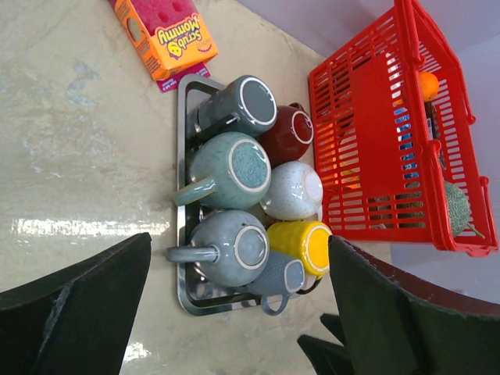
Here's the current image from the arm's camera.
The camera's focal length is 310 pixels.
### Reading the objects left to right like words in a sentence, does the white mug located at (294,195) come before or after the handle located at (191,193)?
After.

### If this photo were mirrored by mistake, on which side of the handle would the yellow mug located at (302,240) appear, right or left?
Left.

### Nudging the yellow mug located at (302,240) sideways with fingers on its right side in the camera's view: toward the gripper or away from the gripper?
Toward the gripper.

